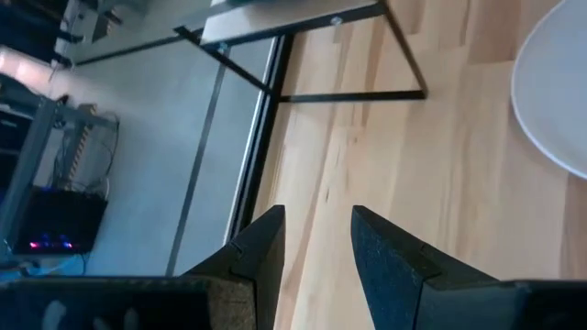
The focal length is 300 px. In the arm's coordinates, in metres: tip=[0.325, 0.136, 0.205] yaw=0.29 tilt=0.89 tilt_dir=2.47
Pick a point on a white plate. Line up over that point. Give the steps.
White plate: pixel (548, 78)
Going straight down, the gripper lands at: (442, 251)
Offset right in the image: about 0.109 m
Offset up in the image: about 0.139 m
Image right, in the arm's axes = (cos(yaw), sin(yaw)) = (cos(0.29), sin(0.29)) = (0.958, 0.286)
Image up, in the arm's axes = (-sin(yaw), cos(yaw)) = (-0.286, 0.958)
Move = offset right * image right + offset up * image up = 0.109 * (0.958, 0.286) + 0.139 * (-0.286, 0.958) = (0.065, 0.164) m
Goal = tip + move = (0.325, 0.136) + (0.065, 0.164) = (0.390, 0.300) m
Distance to move = sqrt(0.065^2 + 0.164^2) = 0.176 m
Lined up already (within 0.02 m)? 0.176 >= 0.02, so no
